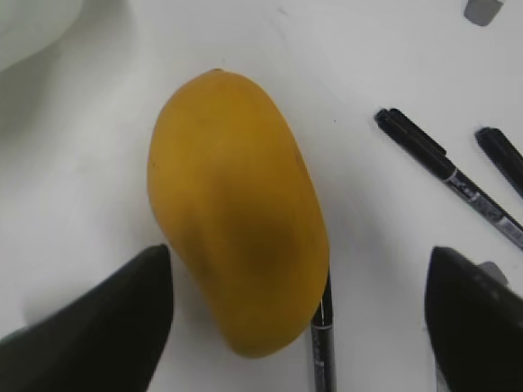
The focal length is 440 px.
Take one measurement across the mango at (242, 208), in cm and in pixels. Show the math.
Physical span: about 10.2 cm
Edge pixels: (175, 92), (308, 321)
Apparent span = sqrt((308 - 175)^2 + (321 - 92)^2) = 265 px
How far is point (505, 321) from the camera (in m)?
0.082
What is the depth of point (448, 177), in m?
0.234
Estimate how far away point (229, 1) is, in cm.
21.3
